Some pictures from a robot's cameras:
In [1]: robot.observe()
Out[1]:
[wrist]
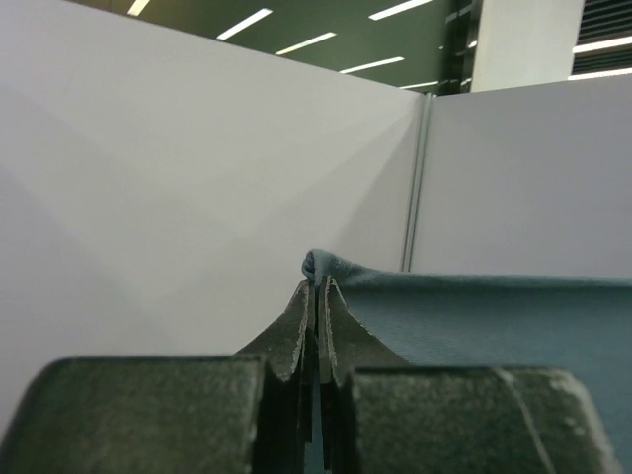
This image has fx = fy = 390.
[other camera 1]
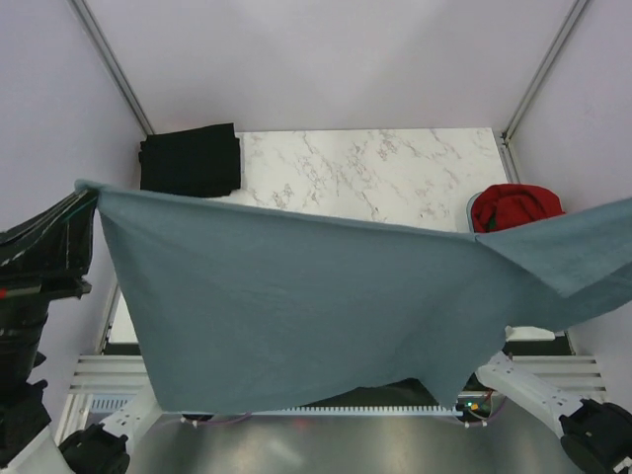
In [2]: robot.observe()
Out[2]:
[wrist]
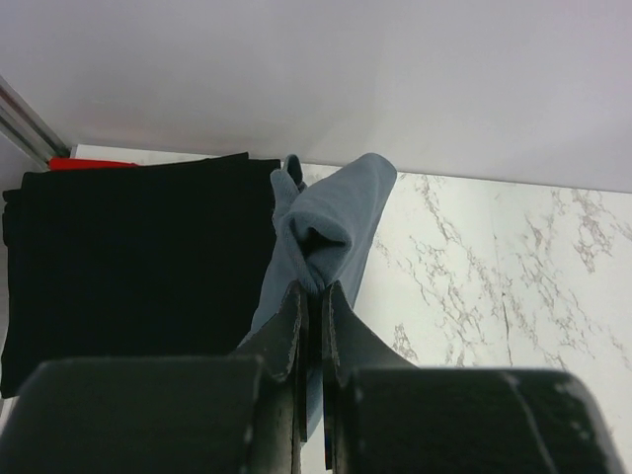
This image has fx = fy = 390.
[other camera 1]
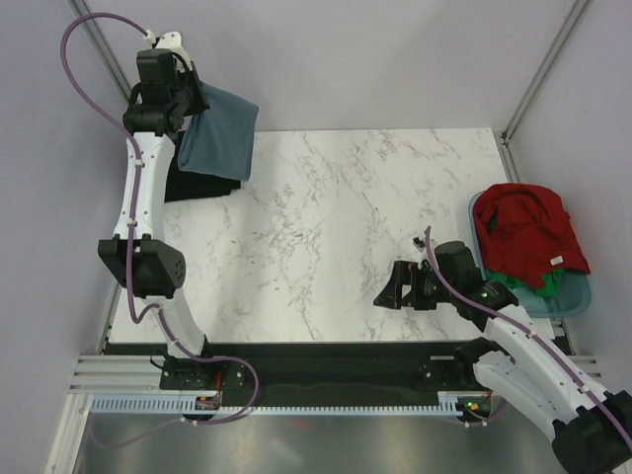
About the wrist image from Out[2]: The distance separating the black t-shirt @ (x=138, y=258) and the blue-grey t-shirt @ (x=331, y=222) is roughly 0.32 m.
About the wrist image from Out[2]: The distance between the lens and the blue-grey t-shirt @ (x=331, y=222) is 0.15 m.
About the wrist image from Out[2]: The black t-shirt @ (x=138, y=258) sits 0.40 m from the camera.
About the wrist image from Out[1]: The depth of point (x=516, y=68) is 2.50 m.
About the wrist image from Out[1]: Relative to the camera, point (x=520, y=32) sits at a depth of 2.44 m.
